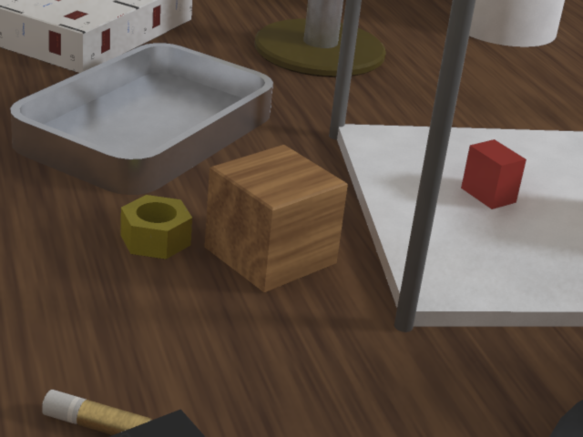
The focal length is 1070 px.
Operator: I'm curious how wide the block near 493,174 is.
[A] 1.7 cm
[B] 3.2 cm
[C] 11.3 cm
[D] 6.0 cm
Robot: B
Operator: How wide must the gripper open to fit around the nut?
[A] 1.6 cm
[B] 3.5 cm
Robot: B
Operator: please estimate depth for the cube near 274,216
[A] 50.1 cm
[B] 232.0 cm
[C] 107.8 cm
Robot: A
Operator: the cube near 274,216, width
[A] 11.9 cm
[B] 6.8 cm
Robot: B
Operator: How far does the block near 493,174 sit from the nut near 156,227?
[A] 35.1 cm
[B] 19.0 cm
Robot: B
